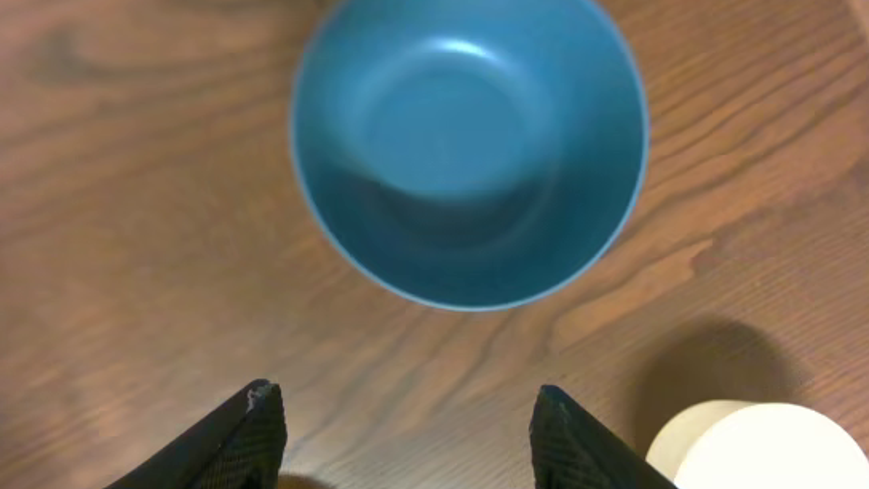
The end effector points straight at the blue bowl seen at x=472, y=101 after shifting 40 mm right and 16 mm up.
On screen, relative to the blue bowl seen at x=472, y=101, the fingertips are lower.
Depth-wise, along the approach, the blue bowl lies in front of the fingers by 242 mm.
